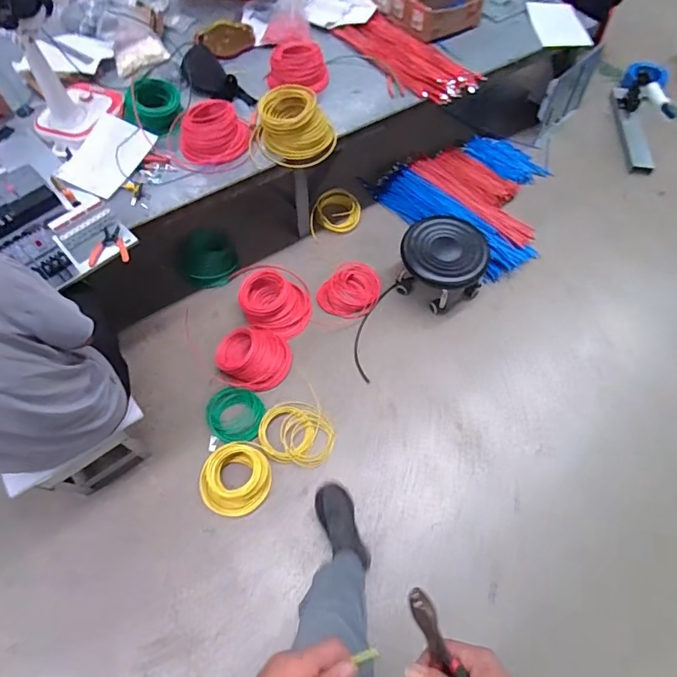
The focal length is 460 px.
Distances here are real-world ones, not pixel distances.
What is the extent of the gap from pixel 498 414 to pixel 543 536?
15.03 inches

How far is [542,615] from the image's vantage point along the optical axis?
130.3 centimetres

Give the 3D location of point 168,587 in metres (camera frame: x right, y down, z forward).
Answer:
(-0.480, 0.705, 1.302)

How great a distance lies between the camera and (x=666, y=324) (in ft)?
5.633

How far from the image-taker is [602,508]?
56.80 inches

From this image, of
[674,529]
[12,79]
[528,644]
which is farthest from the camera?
[12,79]

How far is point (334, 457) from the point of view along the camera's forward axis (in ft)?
4.784

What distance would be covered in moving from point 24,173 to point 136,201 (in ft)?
1.057

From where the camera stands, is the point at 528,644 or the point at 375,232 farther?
the point at 375,232

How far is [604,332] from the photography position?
1.701 meters

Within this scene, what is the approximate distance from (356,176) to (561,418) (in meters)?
1.274

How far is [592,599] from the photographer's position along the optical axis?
4.466ft

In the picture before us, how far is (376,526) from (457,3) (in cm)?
191.0

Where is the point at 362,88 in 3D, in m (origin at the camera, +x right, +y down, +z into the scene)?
(0.089, -0.927, 1.707)

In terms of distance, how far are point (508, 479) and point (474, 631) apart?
0.432 m

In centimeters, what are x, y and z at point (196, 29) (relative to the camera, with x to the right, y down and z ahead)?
(-57.8, -125.6, 186.9)

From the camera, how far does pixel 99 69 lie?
1727mm

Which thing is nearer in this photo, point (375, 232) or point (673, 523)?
point (673, 523)

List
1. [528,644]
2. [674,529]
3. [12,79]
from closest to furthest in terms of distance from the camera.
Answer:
[528,644] < [674,529] < [12,79]

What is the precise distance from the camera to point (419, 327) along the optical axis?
1.668 metres

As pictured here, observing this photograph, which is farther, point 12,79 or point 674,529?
point 12,79

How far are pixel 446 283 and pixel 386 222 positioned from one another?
0.410m

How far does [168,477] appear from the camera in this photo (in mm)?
1433
